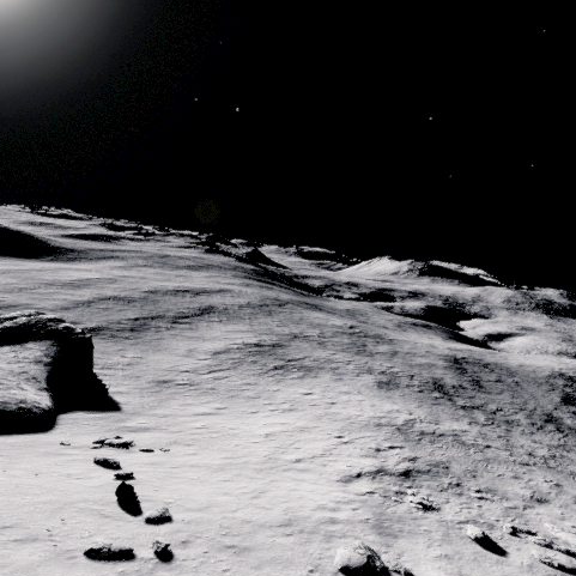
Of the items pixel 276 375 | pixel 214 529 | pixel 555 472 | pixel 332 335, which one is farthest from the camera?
pixel 332 335

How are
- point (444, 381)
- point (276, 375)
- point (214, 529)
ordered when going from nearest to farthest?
point (214, 529) < point (276, 375) < point (444, 381)

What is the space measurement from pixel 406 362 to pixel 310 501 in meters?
43.8

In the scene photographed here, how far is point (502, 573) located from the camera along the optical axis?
12.6m

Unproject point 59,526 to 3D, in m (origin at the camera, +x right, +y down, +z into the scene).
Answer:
(-6.27, 6.56, 10.17)

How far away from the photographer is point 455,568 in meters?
12.3

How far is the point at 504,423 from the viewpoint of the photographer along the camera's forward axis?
39.6 meters

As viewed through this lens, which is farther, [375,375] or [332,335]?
[332,335]

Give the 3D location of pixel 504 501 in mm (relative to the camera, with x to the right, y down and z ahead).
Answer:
(11006, 10975, 20241)

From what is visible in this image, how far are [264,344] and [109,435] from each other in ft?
113

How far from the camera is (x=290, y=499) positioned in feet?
49.9

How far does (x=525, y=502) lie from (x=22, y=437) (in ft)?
86.0

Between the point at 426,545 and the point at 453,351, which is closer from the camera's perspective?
the point at 426,545

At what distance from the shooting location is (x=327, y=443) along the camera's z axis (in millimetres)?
24105

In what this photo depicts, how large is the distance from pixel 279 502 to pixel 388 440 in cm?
1379

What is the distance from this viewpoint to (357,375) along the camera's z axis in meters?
46.3

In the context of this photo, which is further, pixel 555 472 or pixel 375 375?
pixel 375 375

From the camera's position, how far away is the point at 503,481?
910 inches

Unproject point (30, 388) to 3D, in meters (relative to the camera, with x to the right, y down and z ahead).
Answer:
(-17.06, 6.76, 24.46)

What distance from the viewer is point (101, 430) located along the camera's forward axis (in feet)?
72.6

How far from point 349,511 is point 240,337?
143 feet

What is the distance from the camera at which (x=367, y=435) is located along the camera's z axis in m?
26.7

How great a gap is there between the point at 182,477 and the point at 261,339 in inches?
1640
